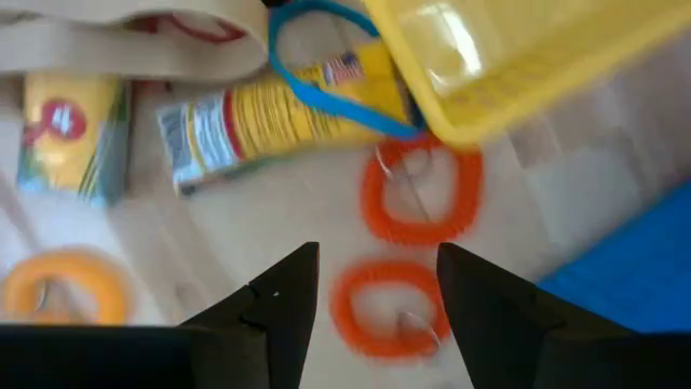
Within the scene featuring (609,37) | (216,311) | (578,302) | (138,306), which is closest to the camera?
(216,311)

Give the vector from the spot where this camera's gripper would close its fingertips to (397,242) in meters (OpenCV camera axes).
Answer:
(0.012, 0.002, 0.042)

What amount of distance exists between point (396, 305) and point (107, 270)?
0.136 meters

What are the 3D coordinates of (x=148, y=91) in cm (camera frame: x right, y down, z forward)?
(-8.5, -4.5, 14.9)

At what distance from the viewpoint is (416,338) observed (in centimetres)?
15.8

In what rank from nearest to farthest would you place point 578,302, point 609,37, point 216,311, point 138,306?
point 216,311 < point 609,37 < point 578,302 < point 138,306

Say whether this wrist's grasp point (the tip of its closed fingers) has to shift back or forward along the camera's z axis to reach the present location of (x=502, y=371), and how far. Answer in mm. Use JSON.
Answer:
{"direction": "back", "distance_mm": 40}

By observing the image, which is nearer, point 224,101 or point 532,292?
point 532,292

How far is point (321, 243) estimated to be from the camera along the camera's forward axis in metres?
0.155

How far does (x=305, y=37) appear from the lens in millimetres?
142

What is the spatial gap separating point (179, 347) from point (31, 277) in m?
0.184

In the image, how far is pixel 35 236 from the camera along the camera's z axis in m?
0.164

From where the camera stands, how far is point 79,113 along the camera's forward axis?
0.126 m

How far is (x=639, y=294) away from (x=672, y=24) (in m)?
0.104

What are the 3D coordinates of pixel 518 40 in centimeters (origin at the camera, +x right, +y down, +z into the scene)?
(6.7, -6.0, 13.6)

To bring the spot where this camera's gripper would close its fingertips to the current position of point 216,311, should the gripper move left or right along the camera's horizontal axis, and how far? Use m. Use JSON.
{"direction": "left", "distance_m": 0.034}

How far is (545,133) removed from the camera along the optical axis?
0.464 feet

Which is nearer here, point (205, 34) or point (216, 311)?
point (216, 311)

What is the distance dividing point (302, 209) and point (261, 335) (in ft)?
0.324

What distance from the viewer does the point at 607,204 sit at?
5.68 inches

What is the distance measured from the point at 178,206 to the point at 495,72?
0.145 meters

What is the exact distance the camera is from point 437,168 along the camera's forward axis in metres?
0.146

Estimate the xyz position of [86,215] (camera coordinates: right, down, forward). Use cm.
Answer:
(-12.0, 0.9, 16.1)

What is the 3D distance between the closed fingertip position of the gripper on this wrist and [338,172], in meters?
0.051

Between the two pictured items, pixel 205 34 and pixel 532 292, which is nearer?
pixel 532 292

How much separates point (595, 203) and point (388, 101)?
0.099 meters

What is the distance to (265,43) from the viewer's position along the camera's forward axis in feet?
0.385
